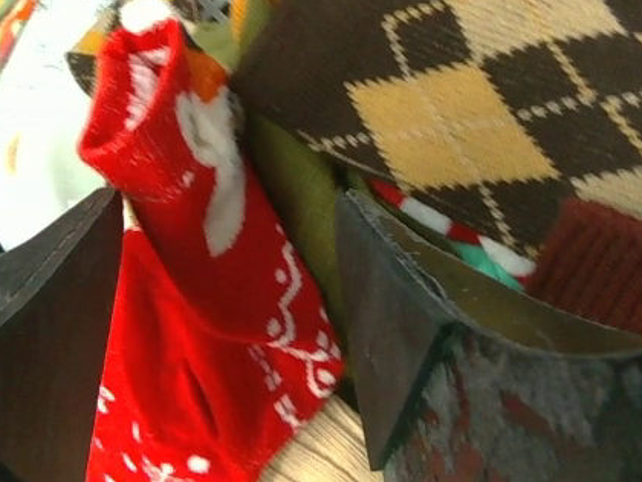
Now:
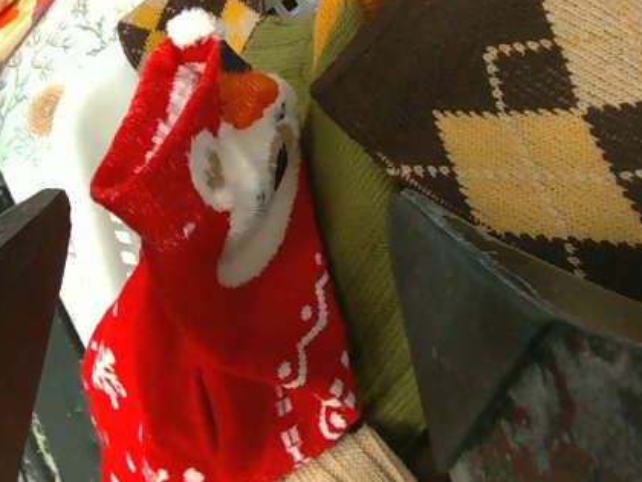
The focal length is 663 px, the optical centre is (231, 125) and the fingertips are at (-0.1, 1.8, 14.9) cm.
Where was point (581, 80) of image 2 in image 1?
[472, 33]
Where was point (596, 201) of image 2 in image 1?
[501, 143]
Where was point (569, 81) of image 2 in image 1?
[461, 36]
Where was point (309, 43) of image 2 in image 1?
[231, 42]
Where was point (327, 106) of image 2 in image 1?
[245, 95]
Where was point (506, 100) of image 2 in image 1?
[409, 63]
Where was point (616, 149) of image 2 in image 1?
[512, 92]
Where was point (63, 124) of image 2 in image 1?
[36, 163]
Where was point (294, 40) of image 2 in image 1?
[222, 42]
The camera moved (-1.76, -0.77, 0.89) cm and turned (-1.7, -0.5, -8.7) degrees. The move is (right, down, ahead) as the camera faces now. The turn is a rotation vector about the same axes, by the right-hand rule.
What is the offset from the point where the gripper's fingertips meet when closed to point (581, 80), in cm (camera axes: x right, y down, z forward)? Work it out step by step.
Match in image 1: (472, 33)
Lens distortion: small
Without the rotation = (472, 33) rotated by (1.7, 0.5, 8.7) degrees = (492, 51)
Disparity in x = 492 - 581 = -89 px
Pixels from centre = 492 - 231 = 261 px
Depth = (focal length * move right - pixels from centre * move ahead) / disparity = (663 * (-1.76) - 261 * 0.89) / (-89) = (-1166.88 - 232.29) / (-89) = -1399.17 / (-89) = 15.7 cm
Right of the camera = (x - centre x) * depth / focal length = (581 - 231) * 15.7 / 663 = 8.3 cm
Down from the camera = (y - centre y) * depth / focal length = (80 - 125) * 15.7 / 663 = -1.1 cm
Offset = (right, down, depth) - fingertips = (8.3, -1.1, 15.7) - (-0.1, 1.8, 14.9) = (8.4, -2.9, 0.8) cm
Would the fingertips close on that exact spot? no
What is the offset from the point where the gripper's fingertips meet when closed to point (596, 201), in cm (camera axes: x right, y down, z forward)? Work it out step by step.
Match in image 1: (501, 143)
Lens distortion: small
Without the rotation = (501, 143) rotated by (1.7, 0.5, 8.7) degrees = (503, 165)
Disparity in x = 503 - 596 = -93 px
Pixels from centre = 503 - 231 = 272 px
Depth = (focal length * move right - pixels from centre * move ahead) / disparity = (663 * (-1.76) - 272 * 0.89) / (-93) = (-1166.88 - 242.08) / (-93) = -1408.96 / (-93) = 15.2 cm
Right of the camera = (x - centre x) * depth / focal length = (596 - 231) * 15.2 / 663 = 8.4 cm
Down from the camera = (y - centre y) * depth / focal length = (201 - 125) * 15.2 / 663 = 1.7 cm
Offset = (right, down, depth) - fingertips = (8.4, 1.7, 15.2) - (-0.1, 1.8, 14.9) = (8.5, -0.1, 0.3) cm
Would the fingertips close on that exact spot? no
